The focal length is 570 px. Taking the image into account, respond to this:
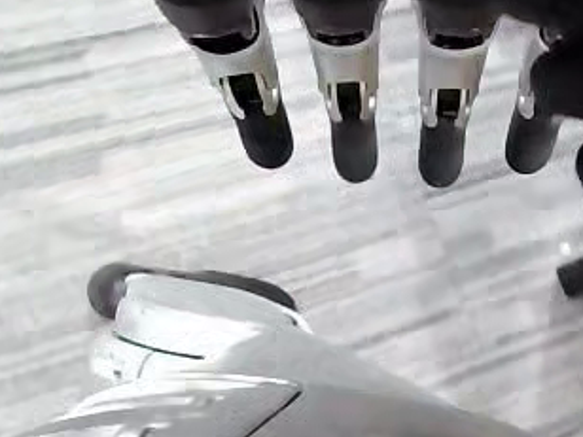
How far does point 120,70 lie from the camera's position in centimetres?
84.5

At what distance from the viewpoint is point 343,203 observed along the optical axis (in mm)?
814

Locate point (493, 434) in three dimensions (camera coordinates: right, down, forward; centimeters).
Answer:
(4.7, 5.0, 12.3)

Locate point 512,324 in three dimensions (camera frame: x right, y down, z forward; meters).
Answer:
(0.313, 0.147, 0.767)

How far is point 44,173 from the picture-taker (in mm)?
782

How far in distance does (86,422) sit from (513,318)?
0.717 m

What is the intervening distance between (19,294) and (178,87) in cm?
32.8

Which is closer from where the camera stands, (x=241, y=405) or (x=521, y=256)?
(x=241, y=405)

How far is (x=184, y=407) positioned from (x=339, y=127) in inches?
3.74

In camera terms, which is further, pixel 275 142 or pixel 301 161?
pixel 301 161

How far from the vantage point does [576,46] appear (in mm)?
63

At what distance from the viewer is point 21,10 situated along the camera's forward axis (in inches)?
33.82

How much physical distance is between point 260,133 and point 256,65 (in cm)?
2.3

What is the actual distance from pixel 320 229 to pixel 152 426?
0.645 m

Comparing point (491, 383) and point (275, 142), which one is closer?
point (275, 142)

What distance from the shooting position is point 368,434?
5.09 inches

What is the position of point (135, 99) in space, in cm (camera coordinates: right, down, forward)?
(-19.1, -14.6, 83.3)

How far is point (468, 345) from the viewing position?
0.751 metres

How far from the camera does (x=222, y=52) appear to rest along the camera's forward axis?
5.74 inches

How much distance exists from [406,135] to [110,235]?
0.424 meters

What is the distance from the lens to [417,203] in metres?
0.826
